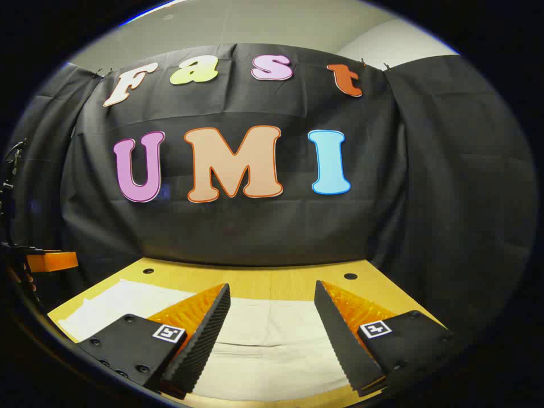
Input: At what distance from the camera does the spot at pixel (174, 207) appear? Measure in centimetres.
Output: Approximately 60.0 centimetres
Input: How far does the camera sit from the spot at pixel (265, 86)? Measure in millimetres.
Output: Approximately 606 millimetres
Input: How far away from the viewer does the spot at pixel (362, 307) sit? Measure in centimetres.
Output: Approximately 9.4 centimetres
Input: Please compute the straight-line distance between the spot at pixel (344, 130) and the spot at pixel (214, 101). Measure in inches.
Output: Approximately 21.4 inches
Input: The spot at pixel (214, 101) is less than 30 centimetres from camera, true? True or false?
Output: False
